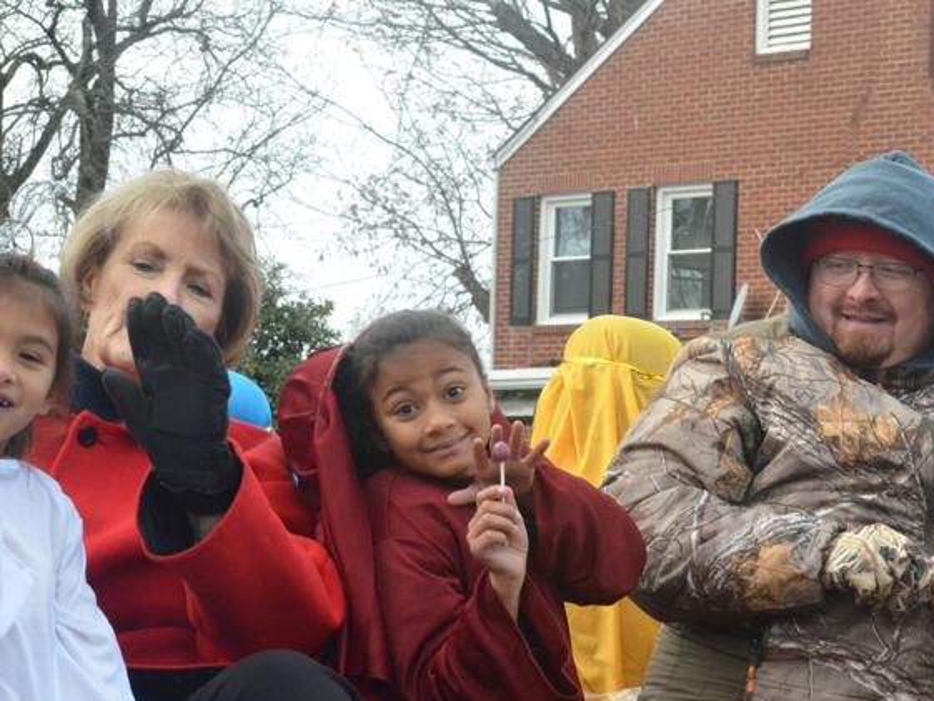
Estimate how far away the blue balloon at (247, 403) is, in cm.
420.7
